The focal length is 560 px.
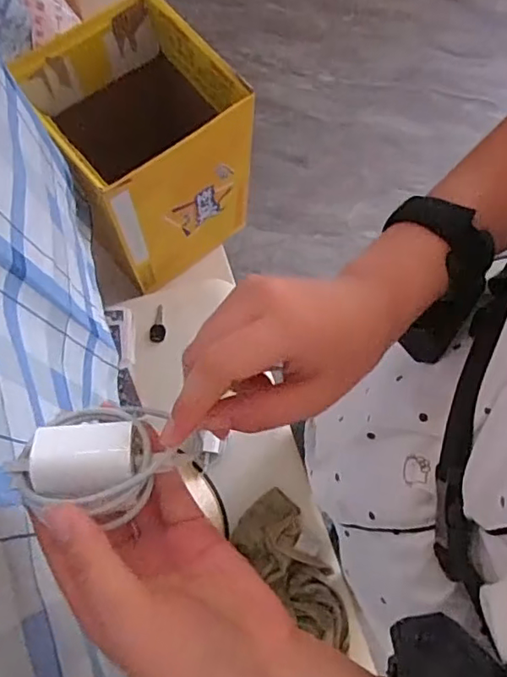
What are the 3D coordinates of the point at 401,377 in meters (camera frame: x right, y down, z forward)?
(0.101, 0.026, 0.378)

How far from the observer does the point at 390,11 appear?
1.520 meters

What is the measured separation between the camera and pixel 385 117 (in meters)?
1.462

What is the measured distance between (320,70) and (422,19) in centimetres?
34.0

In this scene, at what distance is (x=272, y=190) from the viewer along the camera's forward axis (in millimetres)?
1396

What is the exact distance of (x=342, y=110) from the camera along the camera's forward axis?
1.463m

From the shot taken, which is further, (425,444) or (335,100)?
(335,100)

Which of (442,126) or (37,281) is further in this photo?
(442,126)

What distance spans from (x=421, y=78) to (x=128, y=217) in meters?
1.144

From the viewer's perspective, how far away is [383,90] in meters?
1.474

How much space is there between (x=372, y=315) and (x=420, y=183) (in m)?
1.282

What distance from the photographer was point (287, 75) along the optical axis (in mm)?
1466

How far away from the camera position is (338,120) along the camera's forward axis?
145.7cm

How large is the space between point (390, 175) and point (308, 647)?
53.17 inches

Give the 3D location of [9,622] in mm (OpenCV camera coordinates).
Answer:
(-110, 128, 255)

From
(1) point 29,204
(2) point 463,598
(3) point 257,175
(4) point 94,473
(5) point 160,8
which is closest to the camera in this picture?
(4) point 94,473

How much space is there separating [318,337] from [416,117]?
1.396m

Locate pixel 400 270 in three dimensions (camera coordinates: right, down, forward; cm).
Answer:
(8.0, -3.7, 30.0)

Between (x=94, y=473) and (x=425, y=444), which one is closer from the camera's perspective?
(x=94, y=473)

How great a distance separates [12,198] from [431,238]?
0.300m

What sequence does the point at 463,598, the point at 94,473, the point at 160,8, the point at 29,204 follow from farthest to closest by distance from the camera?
1. the point at 160,8
2. the point at 29,204
3. the point at 463,598
4. the point at 94,473

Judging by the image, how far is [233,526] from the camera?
0.731 m

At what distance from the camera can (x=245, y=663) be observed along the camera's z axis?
0.745 ft
